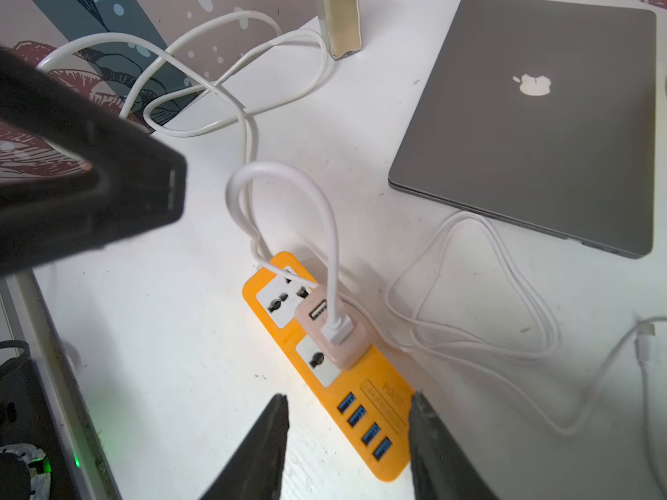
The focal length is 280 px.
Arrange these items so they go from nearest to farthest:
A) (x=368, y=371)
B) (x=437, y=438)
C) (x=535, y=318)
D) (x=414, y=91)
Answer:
(x=437, y=438), (x=368, y=371), (x=535, y=318), (x=414, y=91)

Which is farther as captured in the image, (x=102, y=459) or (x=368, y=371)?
(x=102, y=459)

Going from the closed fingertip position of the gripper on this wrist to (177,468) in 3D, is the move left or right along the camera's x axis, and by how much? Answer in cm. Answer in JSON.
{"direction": "left", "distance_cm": 11.5}

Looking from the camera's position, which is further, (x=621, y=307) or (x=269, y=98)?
(x=269, y=98)

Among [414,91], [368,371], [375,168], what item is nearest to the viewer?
[368,371]

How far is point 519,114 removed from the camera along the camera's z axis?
27.3 cm

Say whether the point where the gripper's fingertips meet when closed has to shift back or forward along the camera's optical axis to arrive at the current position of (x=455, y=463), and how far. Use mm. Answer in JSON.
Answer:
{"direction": "back", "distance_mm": 32}

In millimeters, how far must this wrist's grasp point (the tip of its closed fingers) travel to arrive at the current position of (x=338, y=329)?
69

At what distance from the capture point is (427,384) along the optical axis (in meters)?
0.20

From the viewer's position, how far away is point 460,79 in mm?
303

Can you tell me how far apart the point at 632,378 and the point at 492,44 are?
0.34 meters

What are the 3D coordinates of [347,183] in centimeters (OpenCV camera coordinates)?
(1.5, -6.2, 28.3)

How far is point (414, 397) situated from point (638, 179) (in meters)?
0.29

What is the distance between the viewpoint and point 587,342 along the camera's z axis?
0.20m

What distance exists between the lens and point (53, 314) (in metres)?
0.27

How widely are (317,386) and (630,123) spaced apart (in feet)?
1.17

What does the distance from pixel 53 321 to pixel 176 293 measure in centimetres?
11.8

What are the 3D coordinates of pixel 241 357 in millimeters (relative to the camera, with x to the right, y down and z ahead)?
(-73, 80, 229)

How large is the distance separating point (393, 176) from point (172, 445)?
0.27 meters

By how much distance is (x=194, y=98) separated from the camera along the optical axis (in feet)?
1.21

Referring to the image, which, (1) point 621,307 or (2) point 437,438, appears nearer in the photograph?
(2) point 437,438

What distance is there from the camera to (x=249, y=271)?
0.26 metres

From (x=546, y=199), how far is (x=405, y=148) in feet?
0.43

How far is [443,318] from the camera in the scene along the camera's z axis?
219mm

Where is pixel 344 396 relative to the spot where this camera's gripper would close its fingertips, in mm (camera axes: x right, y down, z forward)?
(3, 38, 85)

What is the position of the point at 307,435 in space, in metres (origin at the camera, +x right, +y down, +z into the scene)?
(-0.018, 0.123, 0.201)

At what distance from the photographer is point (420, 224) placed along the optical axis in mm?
254
